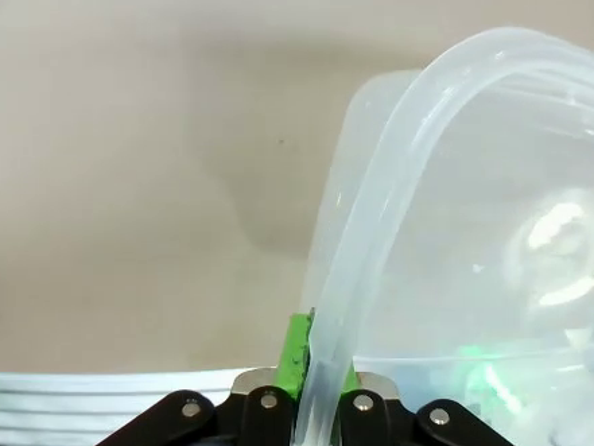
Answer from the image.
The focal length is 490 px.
Operator: What's the camera depth reading for pixel 86,147?
Robot: The depth is 24.6 cm.
Operator: Nearer to camera: pixel 74,439, or pixel 245,45?
Robot: The closer one is pixel 245,45.
Operator: What's the camera's distance to pixel 30,306?
Robot: It's about 27.4 cm away.
Operator: Compute the depth of pixel 143,290 in camera coordinates.
Robot: I'd say 28.6 cm.
